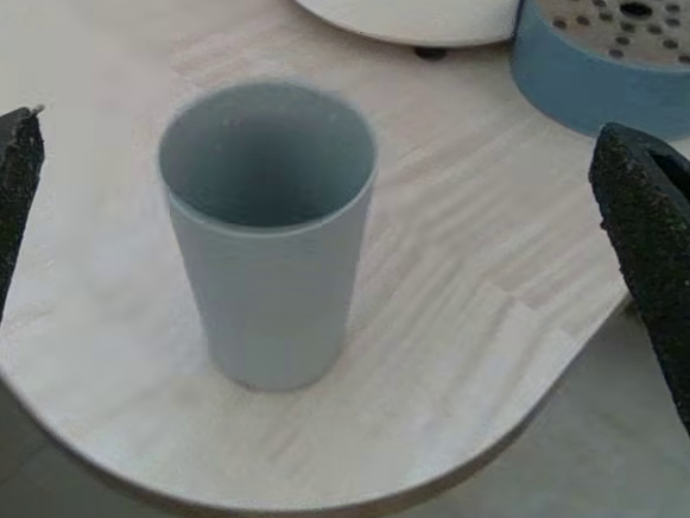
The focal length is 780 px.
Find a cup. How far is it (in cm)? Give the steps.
Location: (270, 146)
Endpoints: (227, 374), (282, 82)
Span in pixels = sqrt((282 - 227)**2 + (374 - 82)**2) = 297 px
Real span ~ 12.9 cm
Distance from the camera = focal length * real span / span in pixels = 780 * 12.9 / 297 = 33.9 cm
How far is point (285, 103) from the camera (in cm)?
30.8
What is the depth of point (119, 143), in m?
0.48
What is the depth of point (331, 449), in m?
0.32
